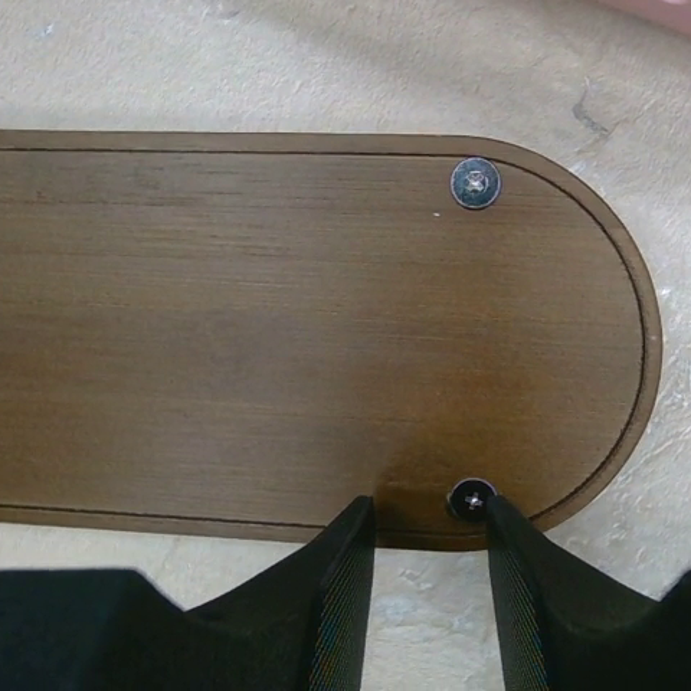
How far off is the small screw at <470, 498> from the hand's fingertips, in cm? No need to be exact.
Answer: 3
